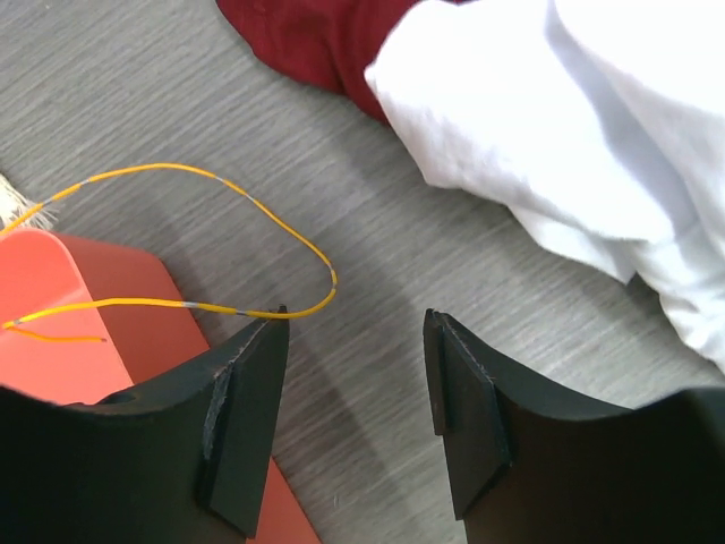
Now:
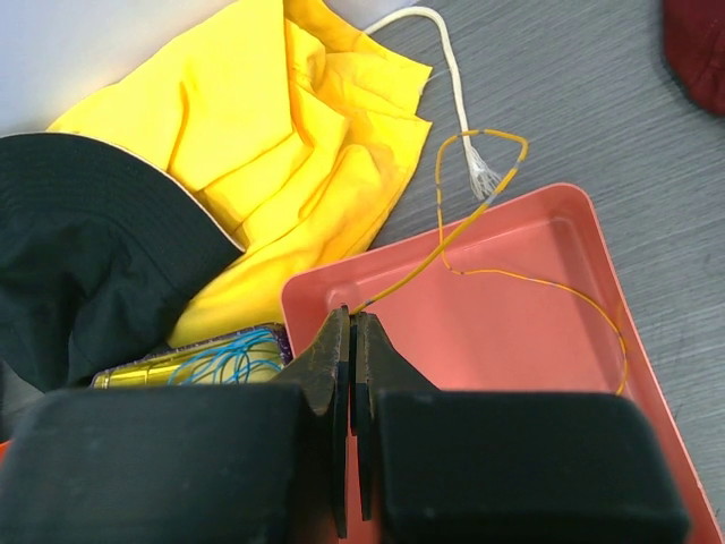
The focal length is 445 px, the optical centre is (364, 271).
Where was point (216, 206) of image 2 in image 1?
out of view
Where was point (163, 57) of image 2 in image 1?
out of view
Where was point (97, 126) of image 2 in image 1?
out of view
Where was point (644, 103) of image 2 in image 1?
[218, 74]
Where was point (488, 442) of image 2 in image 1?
on the gripper
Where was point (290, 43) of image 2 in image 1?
out of view
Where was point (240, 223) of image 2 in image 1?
out of view
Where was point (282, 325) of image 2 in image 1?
out of view
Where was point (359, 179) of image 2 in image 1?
out of view
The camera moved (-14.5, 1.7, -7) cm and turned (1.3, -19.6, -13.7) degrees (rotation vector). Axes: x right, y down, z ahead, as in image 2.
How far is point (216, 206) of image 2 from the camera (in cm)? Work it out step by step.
Same point in image 1: out of view, so can't triangulate
Depth ≈ 32.2 cm
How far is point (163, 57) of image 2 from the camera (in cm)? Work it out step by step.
Same point in image 1: out of view, so can't triangulate
Depth ≈ 28.4 cm
